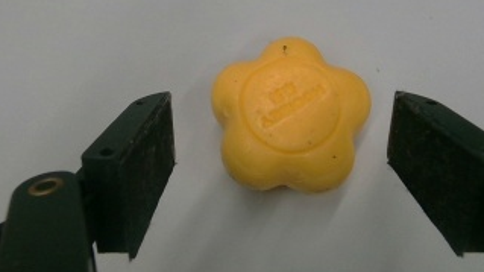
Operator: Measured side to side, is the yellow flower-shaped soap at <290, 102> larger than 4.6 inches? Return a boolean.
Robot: false
